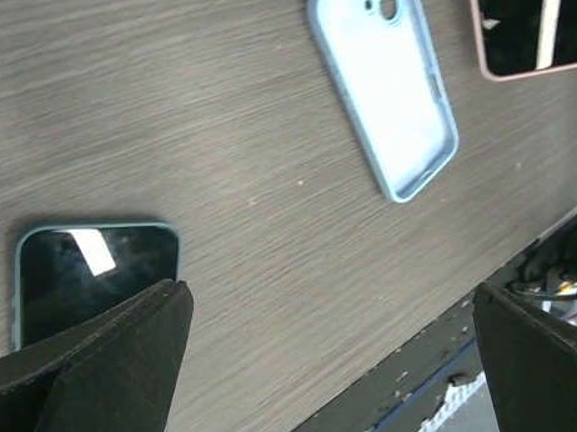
Operator: How far in front of the end effector tip, along its axis, is the pink phone at (535,3)?
Robot: roughly 24.5cm
Operator: The pink phone at (535,3), left or right of the fingertips, and how much?
Robot: right 13.6cm
